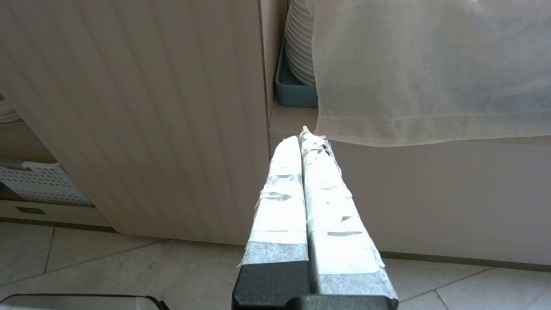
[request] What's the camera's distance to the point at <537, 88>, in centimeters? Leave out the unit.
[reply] 41
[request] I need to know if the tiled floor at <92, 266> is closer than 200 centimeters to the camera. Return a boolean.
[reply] True
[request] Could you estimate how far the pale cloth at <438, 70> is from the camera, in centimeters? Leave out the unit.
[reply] 40
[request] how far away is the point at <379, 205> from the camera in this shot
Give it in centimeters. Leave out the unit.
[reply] 55
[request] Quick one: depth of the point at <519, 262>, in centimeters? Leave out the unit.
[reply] 66
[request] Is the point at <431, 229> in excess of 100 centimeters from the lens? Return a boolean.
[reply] False
